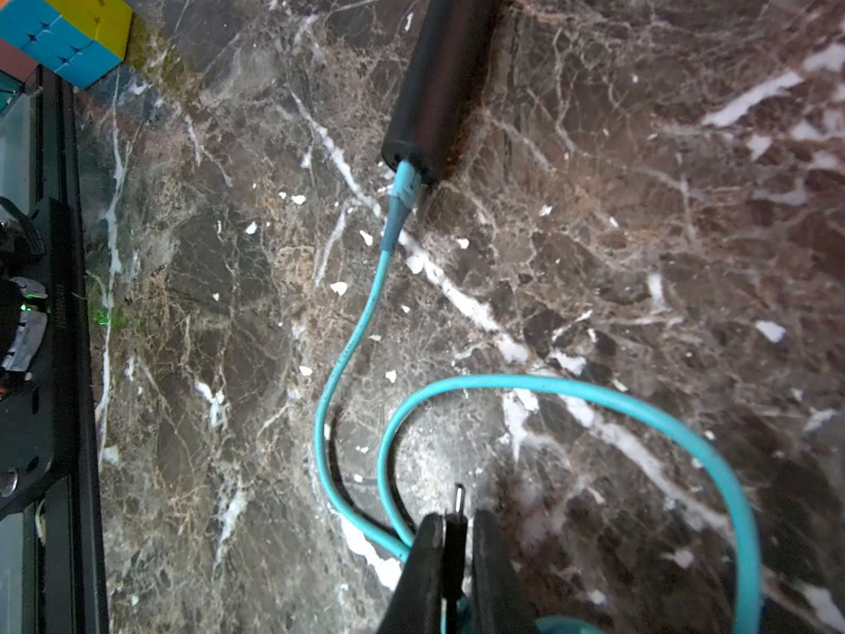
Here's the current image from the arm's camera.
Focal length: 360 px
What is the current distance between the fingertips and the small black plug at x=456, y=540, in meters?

That's about 0.005 m.

